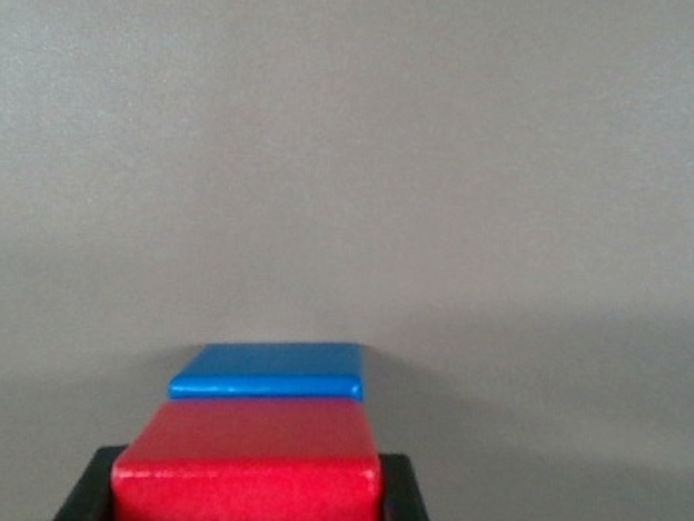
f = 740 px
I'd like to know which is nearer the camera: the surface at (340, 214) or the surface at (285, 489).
The surface at (285, 489)
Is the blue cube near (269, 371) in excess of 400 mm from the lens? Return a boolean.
False
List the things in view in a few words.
Red block, blue block, black gripper fingers, grey surface
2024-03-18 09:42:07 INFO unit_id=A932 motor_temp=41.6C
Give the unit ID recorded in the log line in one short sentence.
The unit ID is A932.
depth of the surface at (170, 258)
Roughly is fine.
About 234 mm
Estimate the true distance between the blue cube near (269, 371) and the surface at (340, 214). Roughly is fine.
About 60 mm
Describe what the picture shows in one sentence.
A red block sits between two black gripper fingers at the bottom of the view, with a blue block just beyond it against a plain grey surface.
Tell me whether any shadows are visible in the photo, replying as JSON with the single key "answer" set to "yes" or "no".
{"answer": "yes"}
